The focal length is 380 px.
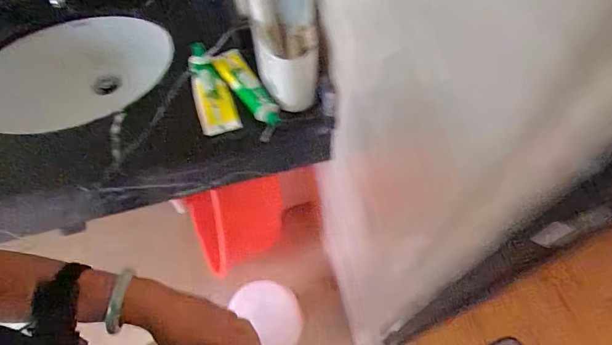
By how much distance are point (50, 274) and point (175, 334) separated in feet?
0.472

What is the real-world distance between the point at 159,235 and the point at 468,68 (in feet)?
3.253

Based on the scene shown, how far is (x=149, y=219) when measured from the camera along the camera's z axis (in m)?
1.179

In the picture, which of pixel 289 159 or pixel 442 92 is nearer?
pixel 289 159

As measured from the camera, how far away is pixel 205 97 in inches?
26.52

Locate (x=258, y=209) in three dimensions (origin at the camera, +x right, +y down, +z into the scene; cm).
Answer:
(-15.2, 11.9, 120.6)

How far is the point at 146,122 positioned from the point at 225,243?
645 mm

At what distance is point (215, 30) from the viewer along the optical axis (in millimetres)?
1047

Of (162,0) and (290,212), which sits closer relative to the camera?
(162,0)

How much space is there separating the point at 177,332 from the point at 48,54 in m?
0.839

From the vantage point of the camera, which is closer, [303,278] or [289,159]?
[289,159]

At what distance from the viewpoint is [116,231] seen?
115.0 cm

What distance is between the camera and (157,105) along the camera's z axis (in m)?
0.684

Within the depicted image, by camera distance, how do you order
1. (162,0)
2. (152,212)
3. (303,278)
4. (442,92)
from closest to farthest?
1. (442,92)
2. (162,0)
3. (152,212)
4. (303,278)

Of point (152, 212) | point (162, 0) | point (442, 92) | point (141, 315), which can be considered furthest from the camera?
point (152, 212)

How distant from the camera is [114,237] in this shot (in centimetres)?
115.0

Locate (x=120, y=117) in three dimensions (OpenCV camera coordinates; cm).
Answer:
(-32.8, -9.6, 66.7)

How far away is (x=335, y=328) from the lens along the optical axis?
1229mm

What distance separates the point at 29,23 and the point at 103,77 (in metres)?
0.188

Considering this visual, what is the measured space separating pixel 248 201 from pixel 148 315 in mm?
789

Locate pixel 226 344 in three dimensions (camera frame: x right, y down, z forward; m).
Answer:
(-0.092, 0.199, 0.437)

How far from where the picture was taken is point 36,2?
858 mm

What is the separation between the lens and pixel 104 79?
954 mm
